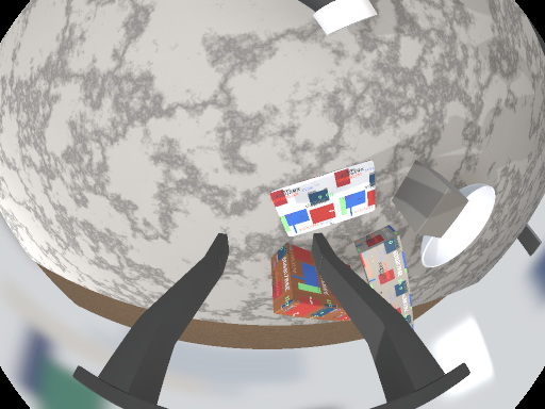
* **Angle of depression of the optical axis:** 53 degrees
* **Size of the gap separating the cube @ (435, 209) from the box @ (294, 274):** 9.1 centimetres
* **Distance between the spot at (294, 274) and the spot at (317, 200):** 6.5 centimetres
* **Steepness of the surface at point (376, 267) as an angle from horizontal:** 26 degrees
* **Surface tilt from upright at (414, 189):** 0 degrees
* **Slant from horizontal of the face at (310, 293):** 90 degrees
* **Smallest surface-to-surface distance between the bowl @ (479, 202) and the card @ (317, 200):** 7.1 centimetres
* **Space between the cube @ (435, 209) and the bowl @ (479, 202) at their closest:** 0.5 centimetres
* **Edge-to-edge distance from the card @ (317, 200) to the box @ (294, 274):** 0.9 centimetres
